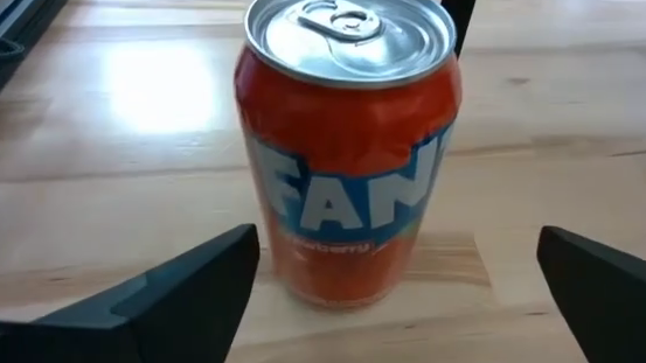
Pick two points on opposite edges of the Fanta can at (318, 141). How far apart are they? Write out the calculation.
True size ≈ 5.9 cm
Endpoints: (245, 141), (445, 141)
Apparent size = 445 - 245 = 200 px
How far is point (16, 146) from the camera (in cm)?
22.1
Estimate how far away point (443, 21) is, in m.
0.110
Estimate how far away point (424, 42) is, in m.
0.105
